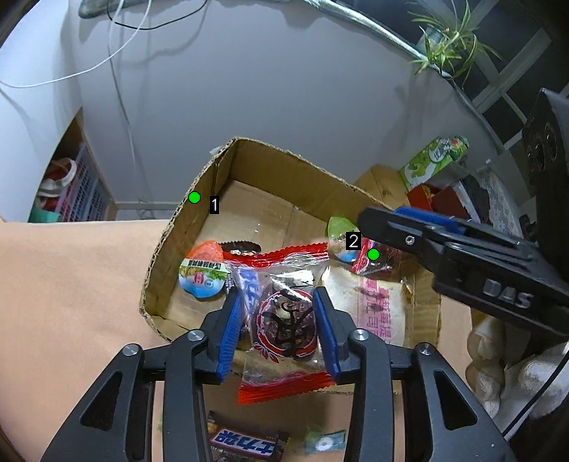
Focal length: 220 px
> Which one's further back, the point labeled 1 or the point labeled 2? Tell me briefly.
The point labeled 2, by depth.
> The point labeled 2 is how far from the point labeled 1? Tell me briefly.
Roughly 0.163 m.
